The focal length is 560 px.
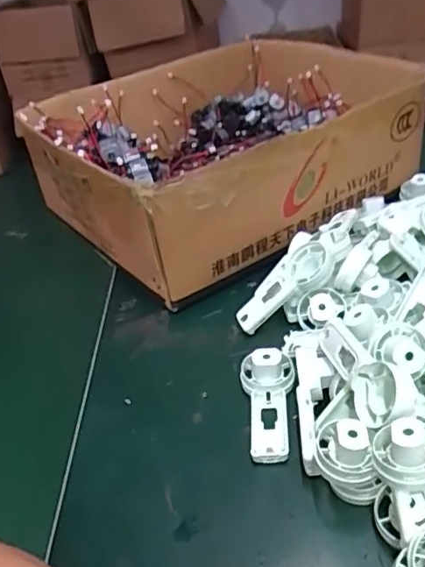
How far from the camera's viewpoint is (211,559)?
31.6cm

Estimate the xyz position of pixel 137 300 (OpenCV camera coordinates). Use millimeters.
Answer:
(-72, 16, 542)

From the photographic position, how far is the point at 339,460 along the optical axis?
32.2cm

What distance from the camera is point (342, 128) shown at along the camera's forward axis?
533 mm

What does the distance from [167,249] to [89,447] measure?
171 mm

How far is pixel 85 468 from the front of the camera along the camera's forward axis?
380mm

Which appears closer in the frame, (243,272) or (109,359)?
(109,359)

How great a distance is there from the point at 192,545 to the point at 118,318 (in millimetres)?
238

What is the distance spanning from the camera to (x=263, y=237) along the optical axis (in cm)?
53.2

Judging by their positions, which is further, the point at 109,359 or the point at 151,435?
the point at 109,359

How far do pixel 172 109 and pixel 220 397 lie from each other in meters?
0.47

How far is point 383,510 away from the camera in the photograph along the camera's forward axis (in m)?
0.32

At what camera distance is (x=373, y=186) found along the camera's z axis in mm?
603

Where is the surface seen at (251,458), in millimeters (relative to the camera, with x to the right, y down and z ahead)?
(25, 115, 364)

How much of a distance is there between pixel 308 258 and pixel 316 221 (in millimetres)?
111

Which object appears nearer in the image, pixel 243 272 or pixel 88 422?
pixel 88 422

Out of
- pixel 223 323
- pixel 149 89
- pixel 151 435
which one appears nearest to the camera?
pixel 151 435

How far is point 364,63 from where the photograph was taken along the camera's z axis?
67.5 centimetres

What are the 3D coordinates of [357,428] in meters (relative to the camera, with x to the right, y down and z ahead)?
(0.084, 0.084, 0.320)

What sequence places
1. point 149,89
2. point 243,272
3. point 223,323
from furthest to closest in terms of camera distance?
point 149,89, point 243,272, point 223,323

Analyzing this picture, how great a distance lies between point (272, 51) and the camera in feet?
2.48

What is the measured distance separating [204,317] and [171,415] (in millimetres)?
120

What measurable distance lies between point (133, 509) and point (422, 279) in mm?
253
